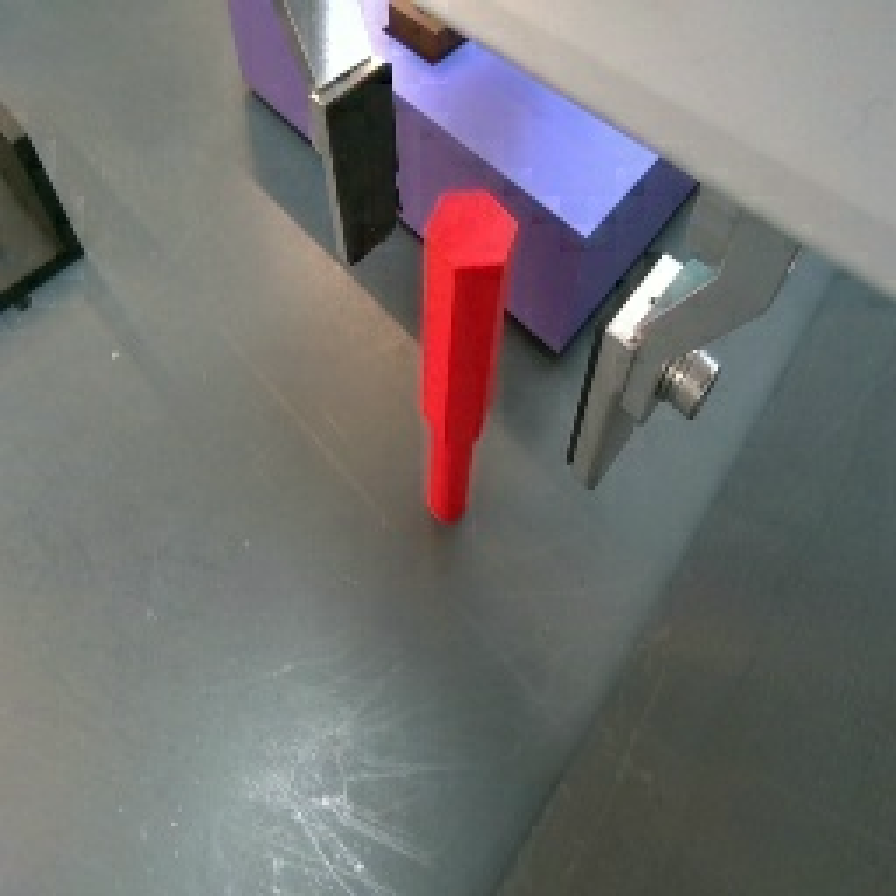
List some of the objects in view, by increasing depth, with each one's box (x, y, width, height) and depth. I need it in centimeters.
1. red hexagonal peg: [424, 192, 94, 330], 12.6 cm
2. black plastic part: [326, 63, 73, 199], 15.3 cm
3. purple box: [228, 0, 465, 354], 20.5 cm
4. brown wooden block: [385, 0, 81, 63], 23.9 cm

